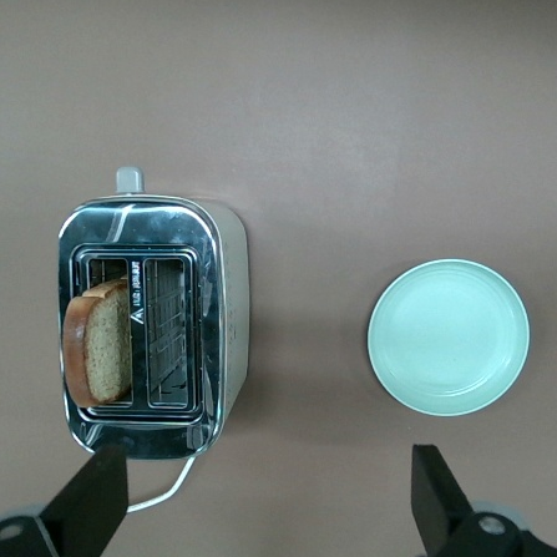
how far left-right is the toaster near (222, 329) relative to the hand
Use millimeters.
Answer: Just about 63mm left.
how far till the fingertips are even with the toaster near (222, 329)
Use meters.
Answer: Looks like 0.277m.
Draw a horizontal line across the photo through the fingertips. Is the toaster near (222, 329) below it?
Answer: No.
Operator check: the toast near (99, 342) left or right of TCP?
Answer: Left, that's it.
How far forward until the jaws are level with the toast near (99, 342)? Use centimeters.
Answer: Around 25.1cm to go.
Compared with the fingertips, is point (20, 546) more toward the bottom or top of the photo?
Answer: Point (20, 546) is closer to the bottom edge than the fingertips.
